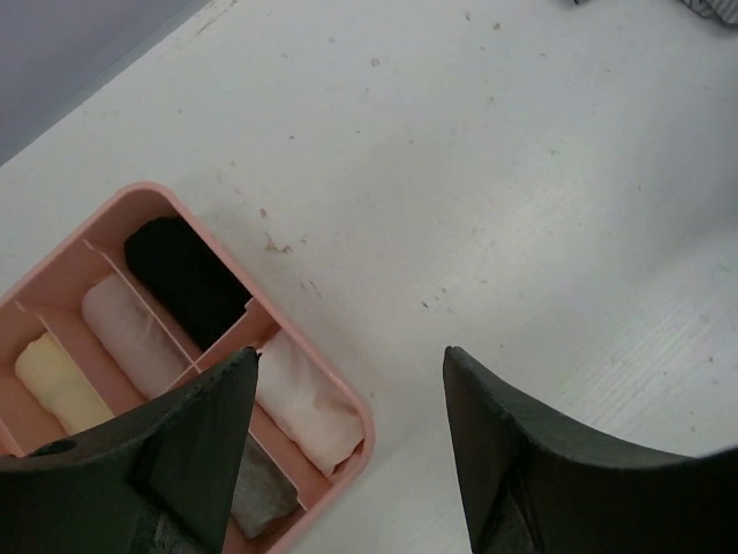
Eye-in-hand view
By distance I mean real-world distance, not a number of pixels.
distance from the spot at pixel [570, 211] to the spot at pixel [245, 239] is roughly 10.2 inches
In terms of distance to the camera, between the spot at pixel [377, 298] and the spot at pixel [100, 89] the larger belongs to the spot at pixel [100, 89].
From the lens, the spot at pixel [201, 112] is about 15.6 inches away.
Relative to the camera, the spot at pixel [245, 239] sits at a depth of 14.5 inches.
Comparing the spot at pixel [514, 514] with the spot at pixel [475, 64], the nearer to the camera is the spot at pixel [514, 514].
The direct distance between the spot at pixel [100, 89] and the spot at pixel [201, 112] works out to 4.2 inches.
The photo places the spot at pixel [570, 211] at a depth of 13.6 inches.
